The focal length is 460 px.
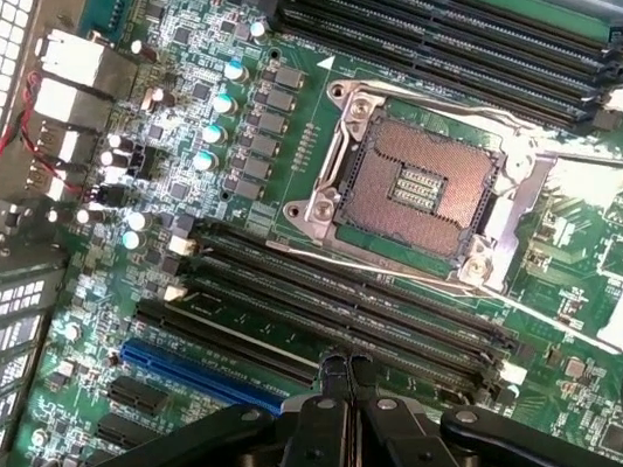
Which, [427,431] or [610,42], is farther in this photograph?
[610,42]

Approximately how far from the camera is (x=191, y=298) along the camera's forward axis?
0.648 feet

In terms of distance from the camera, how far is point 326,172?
202 mm

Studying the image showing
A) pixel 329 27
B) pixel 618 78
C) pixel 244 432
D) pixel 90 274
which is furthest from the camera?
pixel 90 274

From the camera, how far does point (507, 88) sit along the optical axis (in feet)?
0.627

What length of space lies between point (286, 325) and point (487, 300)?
89mm

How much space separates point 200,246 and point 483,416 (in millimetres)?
137

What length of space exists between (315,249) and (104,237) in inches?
3.97

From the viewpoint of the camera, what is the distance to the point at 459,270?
0.197 metres

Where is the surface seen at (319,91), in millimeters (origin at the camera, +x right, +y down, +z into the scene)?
(4, -62, 202)

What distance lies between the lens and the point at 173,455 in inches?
3.33

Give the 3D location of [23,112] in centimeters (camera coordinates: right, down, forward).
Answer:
(-11.8, -4.9, 18.7)

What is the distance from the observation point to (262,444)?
0.320 ft

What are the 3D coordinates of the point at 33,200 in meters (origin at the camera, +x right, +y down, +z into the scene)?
(-0.126, -0.015, 0.208)

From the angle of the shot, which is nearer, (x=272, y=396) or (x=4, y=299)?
(x=4, y=299)

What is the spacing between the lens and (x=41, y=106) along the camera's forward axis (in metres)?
0.187

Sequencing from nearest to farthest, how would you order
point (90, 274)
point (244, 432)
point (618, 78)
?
1. point (244, 432)
2. point (618, 78)
3. point (90, 274)

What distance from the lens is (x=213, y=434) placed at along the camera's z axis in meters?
0.092

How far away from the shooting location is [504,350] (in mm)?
192

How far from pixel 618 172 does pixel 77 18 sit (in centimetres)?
23.7

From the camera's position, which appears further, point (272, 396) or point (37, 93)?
point (272, 396)

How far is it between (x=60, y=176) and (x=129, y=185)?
0.036 meters

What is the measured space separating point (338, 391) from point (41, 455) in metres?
0.195
